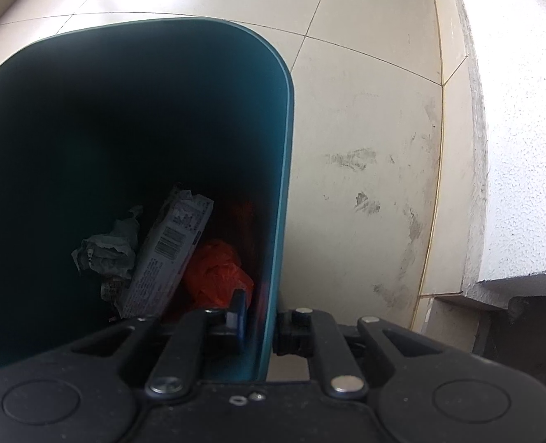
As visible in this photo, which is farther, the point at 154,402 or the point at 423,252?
the point at 423,252

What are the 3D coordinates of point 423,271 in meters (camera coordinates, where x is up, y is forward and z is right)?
(-0.068, 0.386, 0.209)

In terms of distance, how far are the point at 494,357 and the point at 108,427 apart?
1.382ft

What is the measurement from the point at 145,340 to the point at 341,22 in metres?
0.632

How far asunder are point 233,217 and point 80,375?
0.982 ft

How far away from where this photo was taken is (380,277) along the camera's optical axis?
38.4 cm

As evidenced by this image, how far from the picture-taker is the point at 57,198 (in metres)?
0.224

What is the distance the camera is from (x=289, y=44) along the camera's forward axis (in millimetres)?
479

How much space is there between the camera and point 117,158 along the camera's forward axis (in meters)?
0.257

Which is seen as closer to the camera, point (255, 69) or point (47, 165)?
point (255, 69)

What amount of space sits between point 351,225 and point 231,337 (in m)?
0.331

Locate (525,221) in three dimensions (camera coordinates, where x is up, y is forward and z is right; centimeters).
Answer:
(0.2, 22.9, 25.2)

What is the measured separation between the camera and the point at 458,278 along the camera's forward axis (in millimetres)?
298

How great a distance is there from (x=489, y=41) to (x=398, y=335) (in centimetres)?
52.0

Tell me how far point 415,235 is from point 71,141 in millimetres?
422

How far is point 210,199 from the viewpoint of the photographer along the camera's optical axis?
1.088 feet

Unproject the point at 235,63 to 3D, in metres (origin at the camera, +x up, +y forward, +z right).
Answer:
(0.080, 0.141, -0.018)

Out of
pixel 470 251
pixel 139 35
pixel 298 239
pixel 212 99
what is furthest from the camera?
pixel 298 239

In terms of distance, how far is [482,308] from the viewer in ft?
1.046

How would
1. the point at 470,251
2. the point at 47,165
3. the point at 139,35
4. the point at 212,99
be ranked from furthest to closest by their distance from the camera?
the point at 470,251 > the point at 47,165 > the point at 212,99 > the point at 139,35

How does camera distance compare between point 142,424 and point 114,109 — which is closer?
point 142,424

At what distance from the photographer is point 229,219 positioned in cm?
34.8

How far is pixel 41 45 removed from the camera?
120 millimetres
